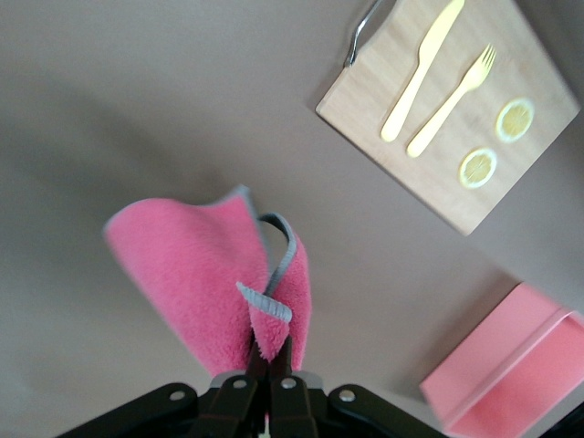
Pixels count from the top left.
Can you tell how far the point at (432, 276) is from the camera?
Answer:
60.0 centimetres.
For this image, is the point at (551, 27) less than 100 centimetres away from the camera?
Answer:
Yes.
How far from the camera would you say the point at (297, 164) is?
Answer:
44.2 centimetres.
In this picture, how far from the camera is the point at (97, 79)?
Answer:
34.5 centimetres.
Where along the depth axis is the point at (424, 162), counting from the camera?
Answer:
48.4 centimetres.
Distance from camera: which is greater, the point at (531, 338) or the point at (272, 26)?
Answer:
The point at (531, 338).
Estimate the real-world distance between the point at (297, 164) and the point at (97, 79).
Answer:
23.1 centimetres.
